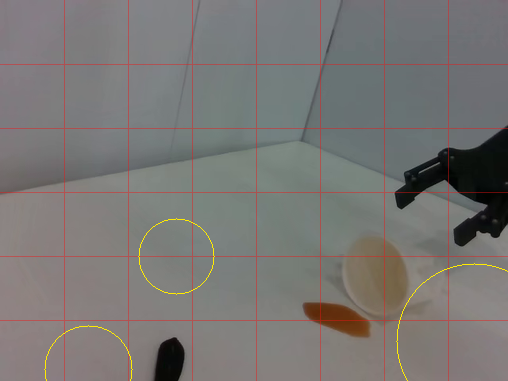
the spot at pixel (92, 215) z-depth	46.7 cm
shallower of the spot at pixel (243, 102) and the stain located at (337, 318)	The stain located at (337, 318)
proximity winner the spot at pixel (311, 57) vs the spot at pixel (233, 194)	The spot at pixel (233, 194)
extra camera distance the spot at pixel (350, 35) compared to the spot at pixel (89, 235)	45.6 cm
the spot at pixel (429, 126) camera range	83.8 cm
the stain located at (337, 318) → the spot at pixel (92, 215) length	24.8 cm
